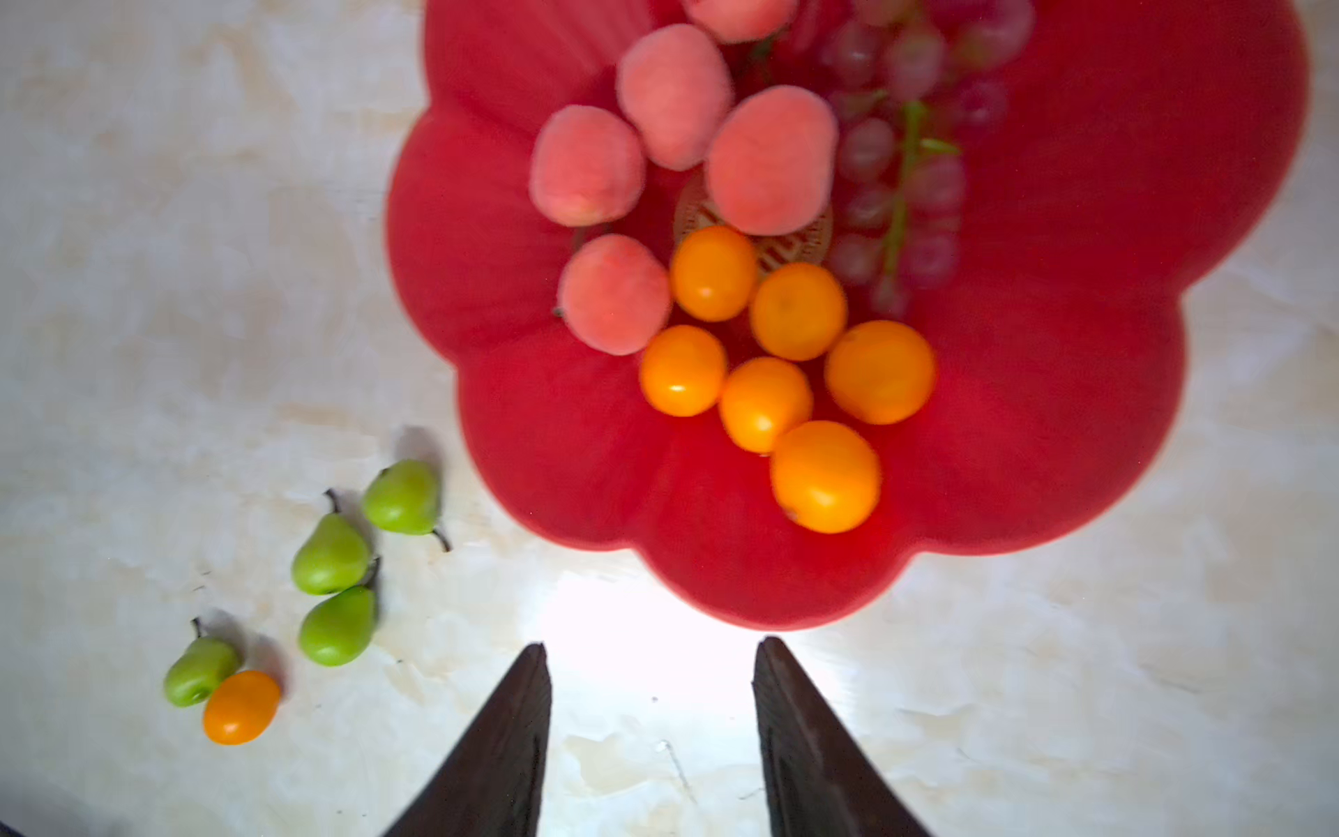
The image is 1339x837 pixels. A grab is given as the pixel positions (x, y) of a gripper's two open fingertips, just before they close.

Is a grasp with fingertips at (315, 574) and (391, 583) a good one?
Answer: Yes

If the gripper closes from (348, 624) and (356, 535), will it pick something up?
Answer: No

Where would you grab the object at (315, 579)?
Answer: [[338, 493], [363, 663]]

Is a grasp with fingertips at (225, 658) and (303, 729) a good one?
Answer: No

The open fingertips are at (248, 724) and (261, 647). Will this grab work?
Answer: Yes

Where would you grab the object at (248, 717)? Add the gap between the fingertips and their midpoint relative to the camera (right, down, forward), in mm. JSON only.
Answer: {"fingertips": [[238, 635], [286, 753]], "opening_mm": 68, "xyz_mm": [-222, 157, 266]}

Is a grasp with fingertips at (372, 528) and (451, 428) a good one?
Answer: Yes

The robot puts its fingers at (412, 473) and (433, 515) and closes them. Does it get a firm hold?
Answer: No

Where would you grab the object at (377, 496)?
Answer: [[402, 437], [443, 552]]

